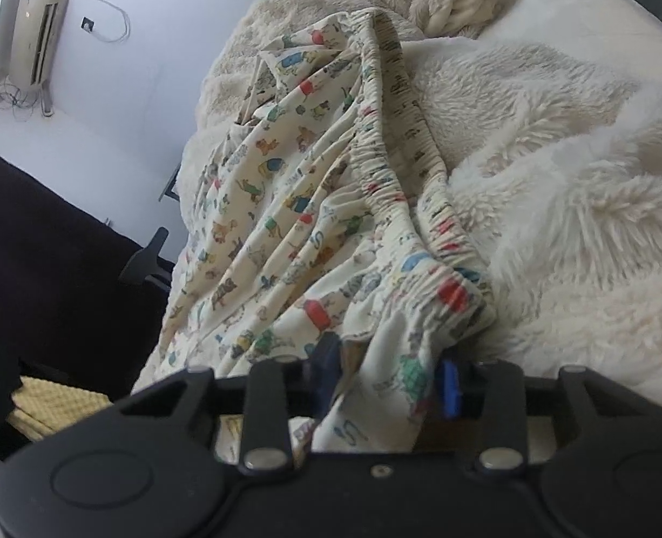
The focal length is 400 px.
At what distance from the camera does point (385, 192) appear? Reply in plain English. Point (385, 192) sits about 0.203 meters away.
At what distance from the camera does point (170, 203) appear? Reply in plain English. Point (170, 203) sits about 2.531 meters away.
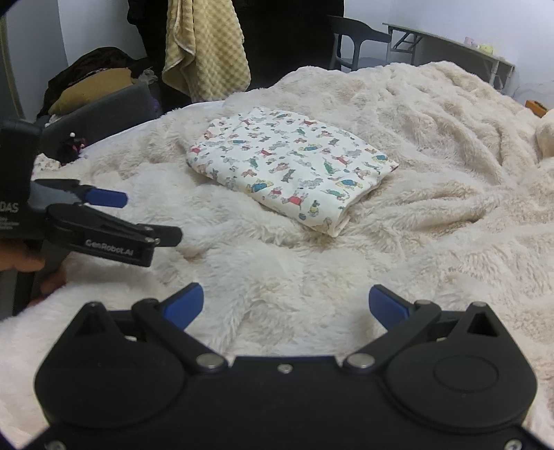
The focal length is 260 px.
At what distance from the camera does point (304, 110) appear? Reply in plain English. Point (304, 110) sits about 0.508 meters away.
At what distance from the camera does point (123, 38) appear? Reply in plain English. Point (123, 38) sits about 1.082 meters away.
